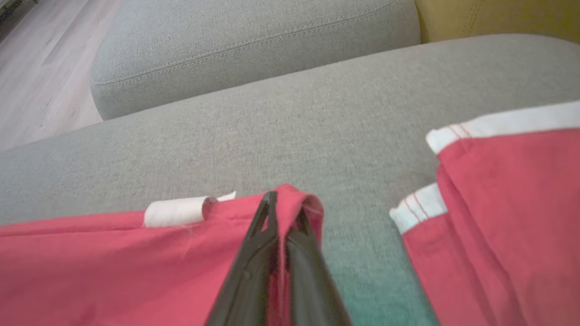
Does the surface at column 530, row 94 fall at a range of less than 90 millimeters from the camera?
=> no
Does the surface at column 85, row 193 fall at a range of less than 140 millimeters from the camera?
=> no
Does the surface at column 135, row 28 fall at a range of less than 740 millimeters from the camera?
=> yes
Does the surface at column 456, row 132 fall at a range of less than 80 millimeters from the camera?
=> no
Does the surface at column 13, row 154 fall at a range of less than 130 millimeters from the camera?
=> no
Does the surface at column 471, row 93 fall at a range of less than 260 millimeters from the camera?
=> yes
